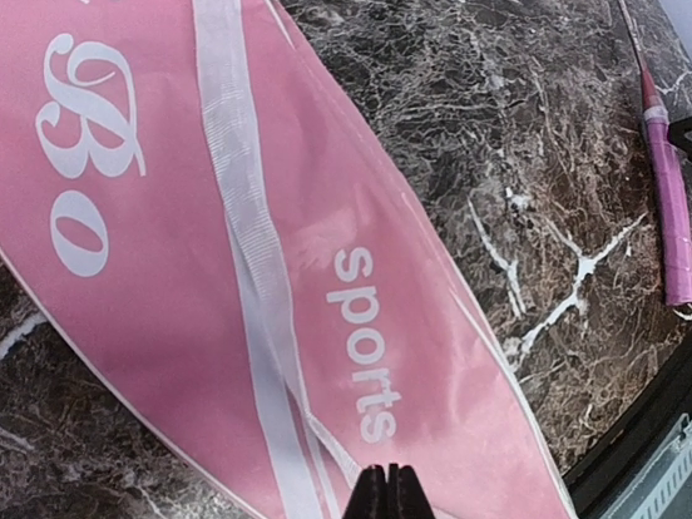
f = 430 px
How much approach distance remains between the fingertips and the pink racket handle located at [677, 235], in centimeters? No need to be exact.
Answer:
21 cm from the fingertips.
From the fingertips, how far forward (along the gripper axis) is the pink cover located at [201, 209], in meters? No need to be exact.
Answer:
0.09 m along the approach axis.
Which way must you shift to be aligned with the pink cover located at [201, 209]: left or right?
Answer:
Easy: left.
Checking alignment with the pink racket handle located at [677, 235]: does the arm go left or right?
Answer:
right
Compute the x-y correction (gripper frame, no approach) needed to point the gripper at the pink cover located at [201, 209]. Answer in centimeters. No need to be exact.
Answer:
Move 7 cm left and 4 cm up.
